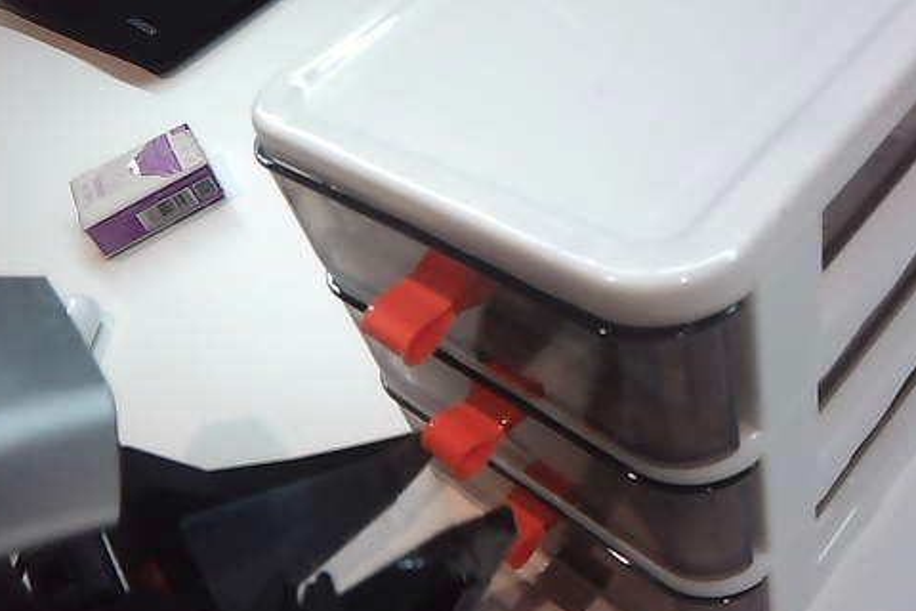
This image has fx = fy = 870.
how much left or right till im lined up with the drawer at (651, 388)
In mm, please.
Close to 56 mm right.

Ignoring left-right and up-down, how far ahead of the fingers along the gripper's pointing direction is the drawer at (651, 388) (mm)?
About 62 mm, forward only.

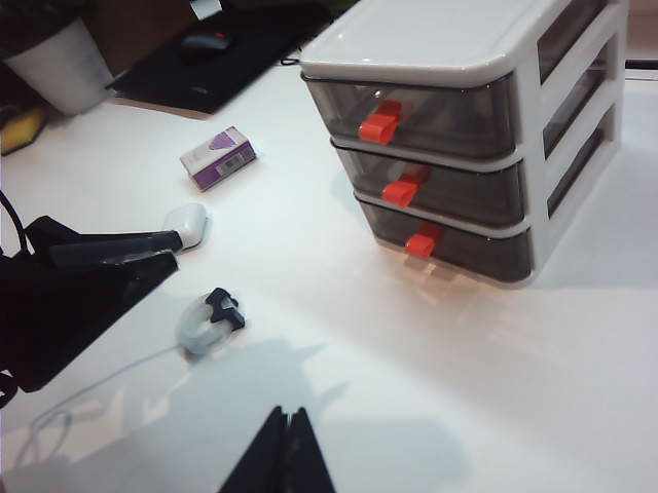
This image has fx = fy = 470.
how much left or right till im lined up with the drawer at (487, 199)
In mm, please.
Close to 90 mm right.

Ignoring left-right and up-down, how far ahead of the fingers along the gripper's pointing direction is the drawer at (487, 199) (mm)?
About 175 mm, forward only.

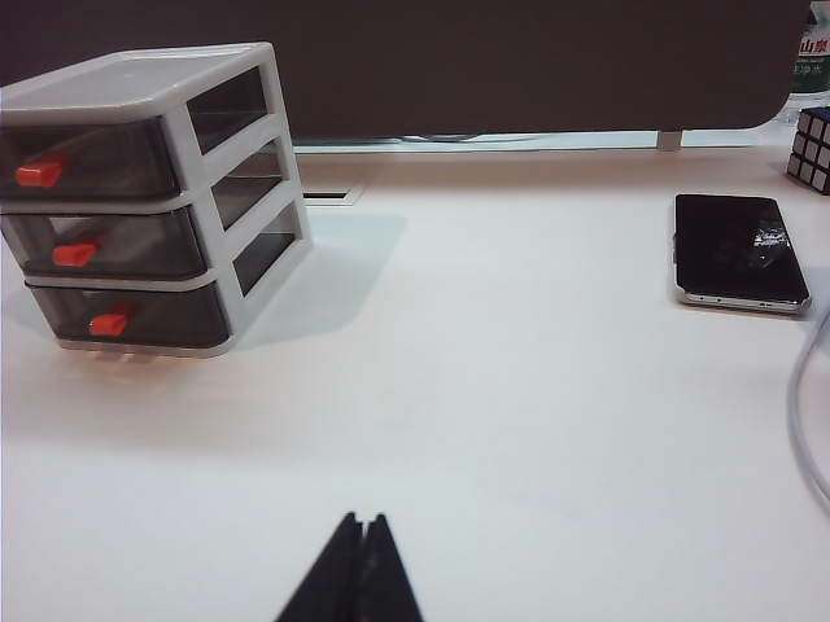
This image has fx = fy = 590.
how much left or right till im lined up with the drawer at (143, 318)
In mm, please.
Close to 172 mm left.

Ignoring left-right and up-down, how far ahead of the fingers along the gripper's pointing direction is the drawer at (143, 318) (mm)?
About 249 mm, forward only.

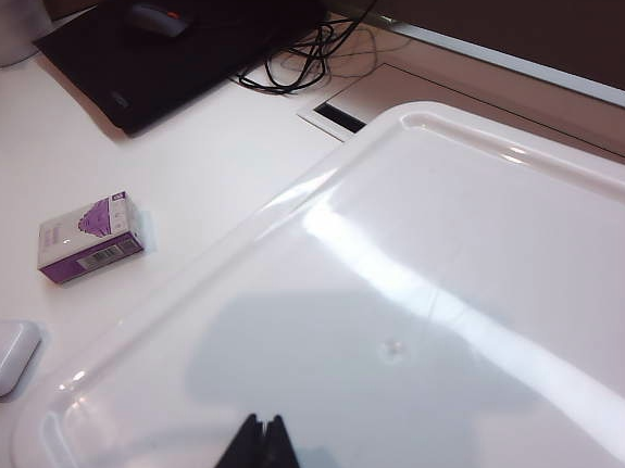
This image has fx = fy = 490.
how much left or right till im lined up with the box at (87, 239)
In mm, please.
Close to 173 mm left.

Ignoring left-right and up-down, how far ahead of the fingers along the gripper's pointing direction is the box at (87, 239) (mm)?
About 268 mm, forward only.

